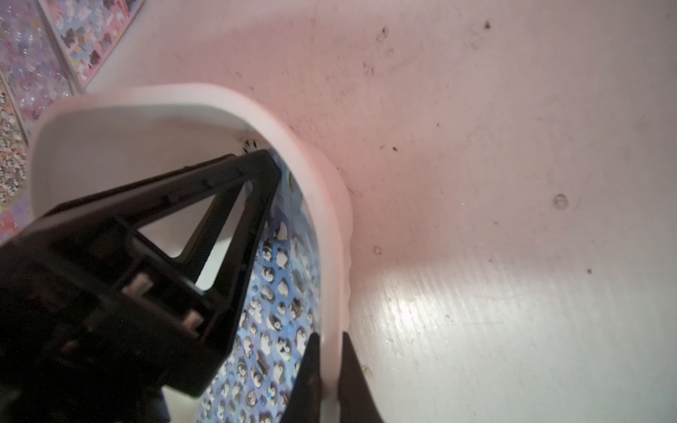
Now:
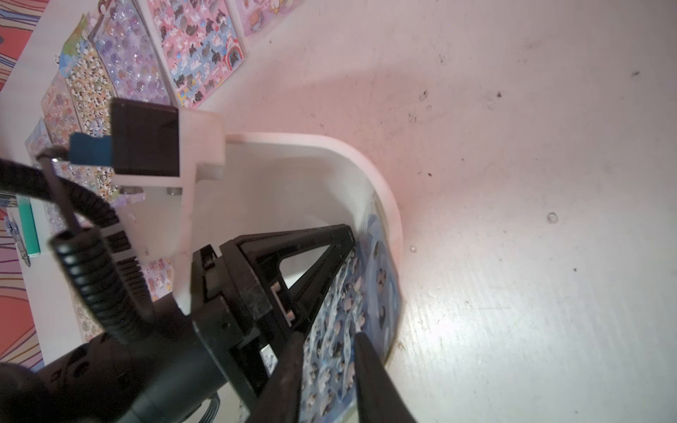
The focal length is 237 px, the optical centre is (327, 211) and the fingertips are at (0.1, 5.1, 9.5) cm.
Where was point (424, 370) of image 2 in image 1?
[396, 400]
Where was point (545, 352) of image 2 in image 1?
[547, 377]
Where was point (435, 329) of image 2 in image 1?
[408, 350]
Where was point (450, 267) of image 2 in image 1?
[425, 272]
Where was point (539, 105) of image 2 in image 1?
[545, 38]
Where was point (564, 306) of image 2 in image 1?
[573, 319]
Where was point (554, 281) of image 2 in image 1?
[561, 287]
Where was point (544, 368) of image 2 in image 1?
[546, 396]
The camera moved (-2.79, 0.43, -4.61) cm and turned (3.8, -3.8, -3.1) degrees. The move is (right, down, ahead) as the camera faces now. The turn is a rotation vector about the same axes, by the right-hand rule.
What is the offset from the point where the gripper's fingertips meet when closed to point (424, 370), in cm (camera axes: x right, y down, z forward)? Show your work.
Match in image 1: (396, 400)
Lens distortion: small
Corrected for the turn = (396, 400) rotated by (-3.8, 3.8, 3.1) degrees = (406, 436)
Disparity in y = 436 - 370 = 66 px
Pixels from centre = 436 - 211 = 225 px
Depth = (focal length * move down - pixels from centre * move ahead) / disparity = (237 * 0.43 - 225 * (-4.61)) / 66 = (101.91 - (-1037.25)) / 66 = 1139.16 / 66 = 17.3 cm
Right of the camera ≈ 7.1 cm
Down from the camera ≈ 10.9 cm
Offset = (right, down, depth) - fingertips = (7.1, 10.9, 17.3) - (0.1, 5.1, 9.5) = (7.0, 5.8, 7.8) cm
Between the fingers? no
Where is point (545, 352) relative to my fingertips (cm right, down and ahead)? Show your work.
Match in image 1: (547, 377)
Lens distortion: small
Corrected for the turn = (547, 377) rotated by (-3.8, 3.8, 3.1) degrees = (581, 428)
Disparity in y = 428 - 352 = 76 px
Pixels from centre = 428 - 211 = 217 px
Depth = (focal length * move down - pixels from centre * move ahead) / disparity = (237 * 0.43 - 217 * (-4.61)) / 76 = (101.91 - (-1000.37)) / 76 = 1102.28 / 76 = 14.5 cm
Right of the camera ≈ 13.4 cm
Down from the camera ≈ 8.1 cm
Offset = (right, down, depth) - fingertips = (13.4, 8.1, 14.5) - (0.1, 5.1, 9.5) = (13.3, 3.0, 5.0) cm
Between the fingers? no
